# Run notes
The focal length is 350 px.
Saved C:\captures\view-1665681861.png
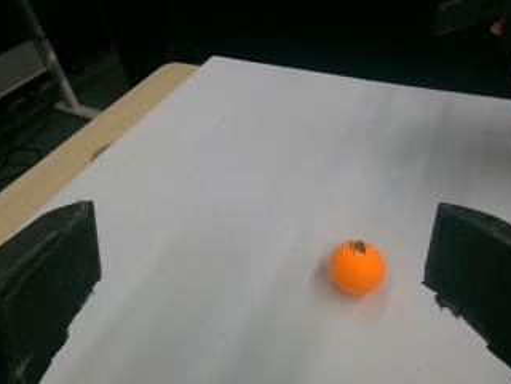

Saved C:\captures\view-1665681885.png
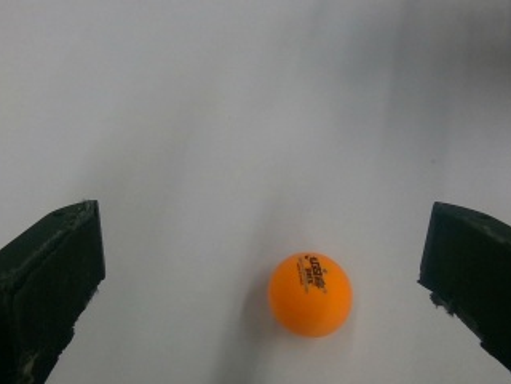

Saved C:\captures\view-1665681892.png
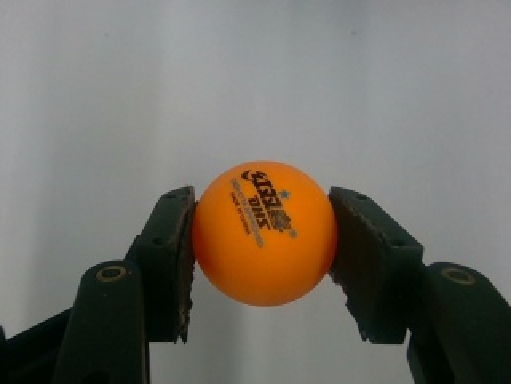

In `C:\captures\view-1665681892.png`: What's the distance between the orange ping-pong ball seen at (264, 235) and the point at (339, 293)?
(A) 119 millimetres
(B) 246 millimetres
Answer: A
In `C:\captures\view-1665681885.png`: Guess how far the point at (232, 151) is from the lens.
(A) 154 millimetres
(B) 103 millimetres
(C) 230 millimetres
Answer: C
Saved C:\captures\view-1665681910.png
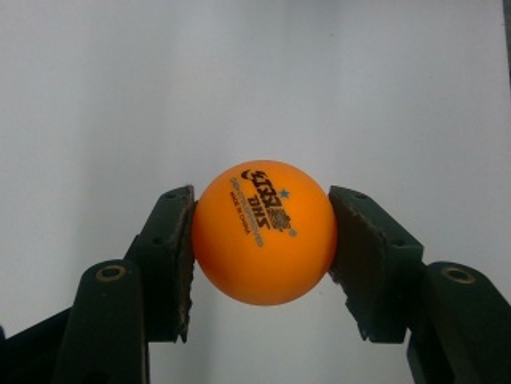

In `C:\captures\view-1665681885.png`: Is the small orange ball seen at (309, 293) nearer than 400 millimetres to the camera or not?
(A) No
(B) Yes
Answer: B
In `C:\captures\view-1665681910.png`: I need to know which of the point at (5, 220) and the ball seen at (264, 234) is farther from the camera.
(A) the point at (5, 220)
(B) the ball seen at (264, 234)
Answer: A
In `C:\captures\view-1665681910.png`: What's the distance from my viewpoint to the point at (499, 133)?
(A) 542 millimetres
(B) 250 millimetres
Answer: B
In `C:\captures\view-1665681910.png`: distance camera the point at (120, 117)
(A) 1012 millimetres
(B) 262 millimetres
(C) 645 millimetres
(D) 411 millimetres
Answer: B
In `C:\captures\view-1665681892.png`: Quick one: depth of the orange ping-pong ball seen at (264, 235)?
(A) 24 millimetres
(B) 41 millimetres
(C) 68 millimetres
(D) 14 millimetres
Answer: C
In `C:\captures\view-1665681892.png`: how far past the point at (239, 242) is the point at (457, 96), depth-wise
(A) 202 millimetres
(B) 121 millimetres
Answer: B
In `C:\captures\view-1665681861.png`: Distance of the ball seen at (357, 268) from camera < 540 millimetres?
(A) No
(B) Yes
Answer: B
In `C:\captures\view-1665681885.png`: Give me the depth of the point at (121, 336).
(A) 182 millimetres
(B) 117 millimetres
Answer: A
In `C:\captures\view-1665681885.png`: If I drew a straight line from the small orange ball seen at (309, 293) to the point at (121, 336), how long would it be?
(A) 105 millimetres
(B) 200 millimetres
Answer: A
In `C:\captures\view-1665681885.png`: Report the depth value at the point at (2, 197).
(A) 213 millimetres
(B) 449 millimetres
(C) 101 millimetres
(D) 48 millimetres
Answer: A
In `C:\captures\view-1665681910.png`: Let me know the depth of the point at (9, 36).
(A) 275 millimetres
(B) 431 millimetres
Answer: A
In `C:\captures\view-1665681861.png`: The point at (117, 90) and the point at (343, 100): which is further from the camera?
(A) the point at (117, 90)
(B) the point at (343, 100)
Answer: A
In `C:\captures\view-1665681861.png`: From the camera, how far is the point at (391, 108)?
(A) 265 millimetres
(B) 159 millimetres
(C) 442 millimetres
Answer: C
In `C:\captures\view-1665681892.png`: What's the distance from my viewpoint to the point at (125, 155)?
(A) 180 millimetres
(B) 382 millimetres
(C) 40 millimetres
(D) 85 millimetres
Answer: A
